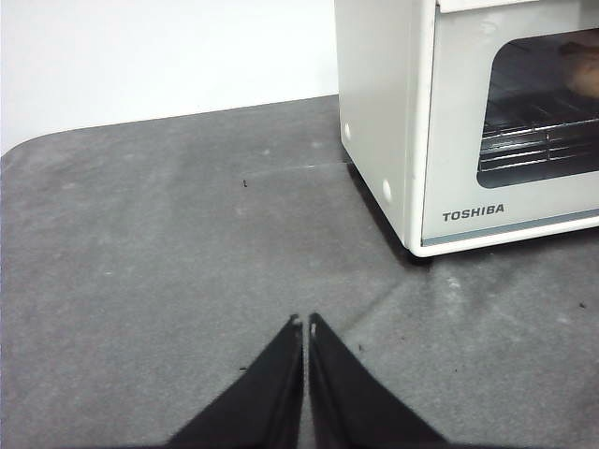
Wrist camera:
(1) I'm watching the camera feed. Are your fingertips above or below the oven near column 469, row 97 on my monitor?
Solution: In the photo, the fingertips are below the oven near column 469, row 97.
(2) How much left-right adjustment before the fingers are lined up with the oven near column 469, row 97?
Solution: Just about 88 millimeters right.
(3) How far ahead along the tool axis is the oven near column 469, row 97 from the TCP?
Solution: Roughly 125 millimeters ahead of the tips.
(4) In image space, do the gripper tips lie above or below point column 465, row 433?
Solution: The gripper tips appear above point column 465, row 433 in the frame.
